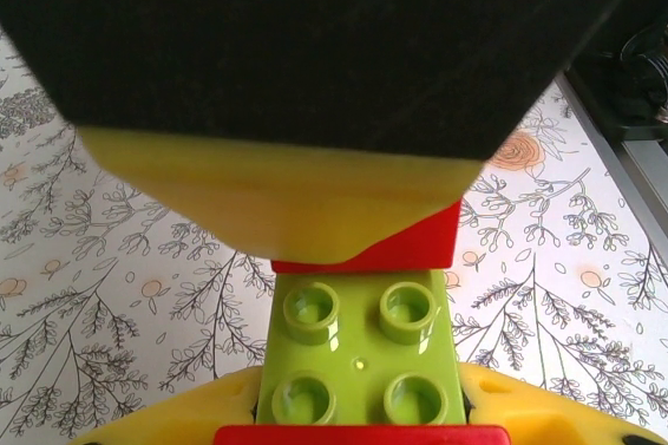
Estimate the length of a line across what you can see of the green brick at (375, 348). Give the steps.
Physical size: about 3.0 cm
Edge pixels: (266, 351), (453, 346)
Size in pixels = sqrt((453 - 266)^2 + (351 - 346)^2) = 187 px
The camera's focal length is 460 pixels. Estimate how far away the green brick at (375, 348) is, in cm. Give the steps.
Depth = focal length * physical size / size in pixels = 460 * 3.0 / 187 = 7.4 cm
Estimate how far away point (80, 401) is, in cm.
17.7
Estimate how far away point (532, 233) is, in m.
0.229
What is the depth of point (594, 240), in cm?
22.5
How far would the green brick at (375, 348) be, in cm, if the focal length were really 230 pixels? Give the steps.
Depth = focal length * physical size / size in pixels = 230 * 3.0 / 187 = 3.7 cm
